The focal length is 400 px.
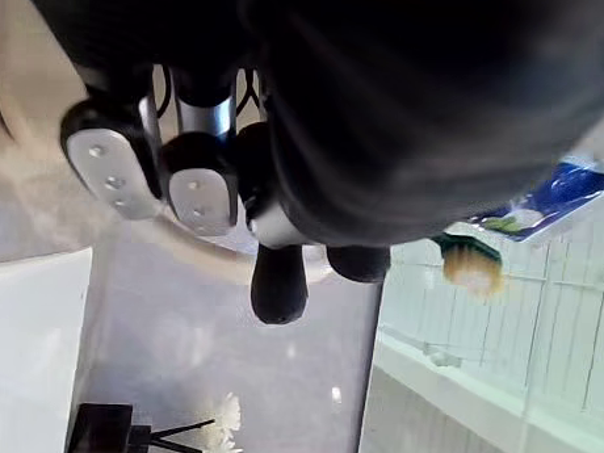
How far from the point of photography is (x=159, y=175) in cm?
10.3

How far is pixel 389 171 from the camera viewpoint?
0.062m

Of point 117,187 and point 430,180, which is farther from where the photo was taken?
point 117,187

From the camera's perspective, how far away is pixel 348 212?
0.238 feet

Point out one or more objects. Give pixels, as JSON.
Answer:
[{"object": "blue pack", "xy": [558, 194]}]

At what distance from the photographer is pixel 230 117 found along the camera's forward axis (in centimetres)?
10.9

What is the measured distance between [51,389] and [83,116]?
23.3 cm

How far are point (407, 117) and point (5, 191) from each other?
0.655 feet

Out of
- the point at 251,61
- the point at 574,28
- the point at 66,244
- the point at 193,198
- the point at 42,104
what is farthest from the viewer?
the point at 66,244

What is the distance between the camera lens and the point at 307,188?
0.073 m

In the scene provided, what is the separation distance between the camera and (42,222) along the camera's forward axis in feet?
0.708

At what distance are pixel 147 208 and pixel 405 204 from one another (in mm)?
84

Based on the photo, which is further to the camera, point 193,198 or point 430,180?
point 193,198

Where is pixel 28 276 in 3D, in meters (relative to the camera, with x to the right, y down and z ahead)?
(-0.162, 0.029, 0.220)

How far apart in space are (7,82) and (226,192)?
125mm

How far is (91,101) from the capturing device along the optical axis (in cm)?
8.3

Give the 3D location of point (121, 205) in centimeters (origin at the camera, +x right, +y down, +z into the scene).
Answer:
(-5.5, -0.6, 11.6)

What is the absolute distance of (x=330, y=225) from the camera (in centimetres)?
7.9
